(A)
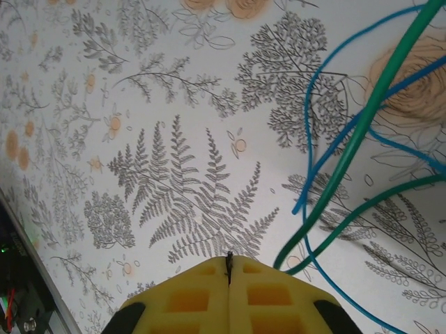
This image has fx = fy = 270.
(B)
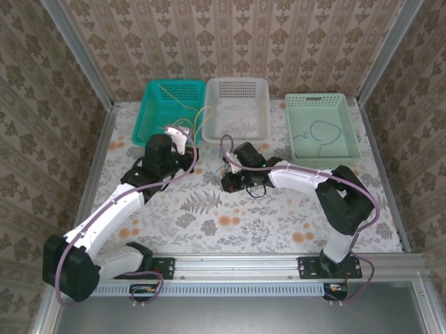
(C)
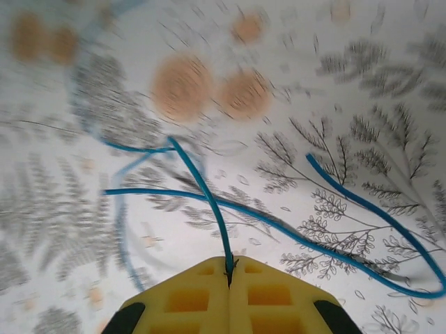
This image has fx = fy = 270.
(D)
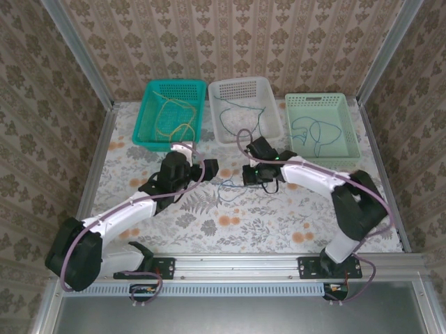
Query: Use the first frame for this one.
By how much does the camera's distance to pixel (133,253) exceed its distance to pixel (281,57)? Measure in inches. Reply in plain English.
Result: About 2.7 inches.
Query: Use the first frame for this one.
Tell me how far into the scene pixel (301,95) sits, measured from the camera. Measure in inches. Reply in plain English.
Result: 5.7 inches or so.
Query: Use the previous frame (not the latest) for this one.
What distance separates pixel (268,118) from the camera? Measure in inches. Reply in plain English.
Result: I'd estimate 6.0 inches.
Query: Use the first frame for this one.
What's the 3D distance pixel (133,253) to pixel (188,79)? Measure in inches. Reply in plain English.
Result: They're about 5.6 inches apart.
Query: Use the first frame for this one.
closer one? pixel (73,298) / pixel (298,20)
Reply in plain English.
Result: Pixel (298,20) is nearer.
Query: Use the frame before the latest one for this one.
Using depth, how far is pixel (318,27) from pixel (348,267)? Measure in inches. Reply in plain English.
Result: Looks like 5.0 inches.
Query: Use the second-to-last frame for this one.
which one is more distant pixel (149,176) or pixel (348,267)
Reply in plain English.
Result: Pixel (149,176) is further away.
